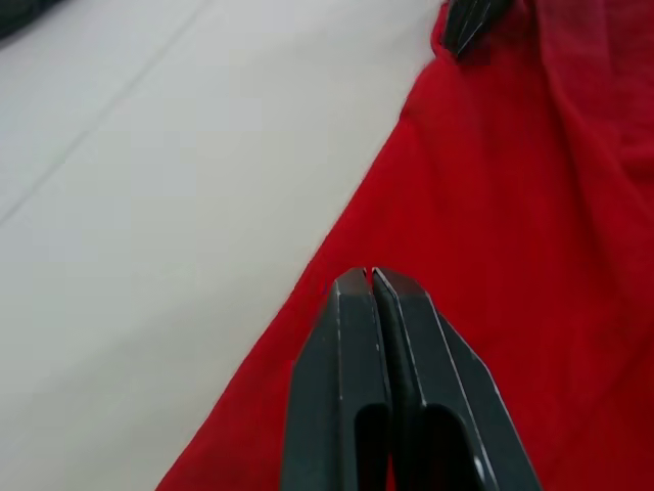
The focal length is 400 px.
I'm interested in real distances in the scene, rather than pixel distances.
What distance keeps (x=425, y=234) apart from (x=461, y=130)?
0.173 ft

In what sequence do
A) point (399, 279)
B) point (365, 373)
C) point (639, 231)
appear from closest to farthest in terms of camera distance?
1. point (365, 373)
2. point (399, 279)
3. point (639, 231)

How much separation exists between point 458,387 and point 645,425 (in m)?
0.066

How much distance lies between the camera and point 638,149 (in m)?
0.140

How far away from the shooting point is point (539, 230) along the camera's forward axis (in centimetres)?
13.2

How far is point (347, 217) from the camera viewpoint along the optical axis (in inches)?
5.88

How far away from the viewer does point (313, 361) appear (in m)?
0.065

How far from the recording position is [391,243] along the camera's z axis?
0.455 feet

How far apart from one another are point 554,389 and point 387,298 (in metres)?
0.061

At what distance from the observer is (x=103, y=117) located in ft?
0.929

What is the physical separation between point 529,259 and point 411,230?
3.9 cm

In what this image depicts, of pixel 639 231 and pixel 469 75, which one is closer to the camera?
pixel 639 231

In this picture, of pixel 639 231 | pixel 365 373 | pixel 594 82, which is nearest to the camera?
pixel 365 373

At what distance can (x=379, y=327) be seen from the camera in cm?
6.9

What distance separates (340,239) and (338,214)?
0.029m

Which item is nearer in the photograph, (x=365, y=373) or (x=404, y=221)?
(x=365, y=373)

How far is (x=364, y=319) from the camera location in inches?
2.74

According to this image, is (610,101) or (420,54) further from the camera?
(420,54)

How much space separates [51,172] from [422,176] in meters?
0.233

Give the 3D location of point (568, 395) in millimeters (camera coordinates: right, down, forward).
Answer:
(62, 38, 101)

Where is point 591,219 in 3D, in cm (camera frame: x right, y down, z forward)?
(8.6, -0.8, 12.9)

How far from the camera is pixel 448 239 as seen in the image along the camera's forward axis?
135 mm

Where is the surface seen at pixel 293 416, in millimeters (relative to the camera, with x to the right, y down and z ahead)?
(-5, 25, 57)
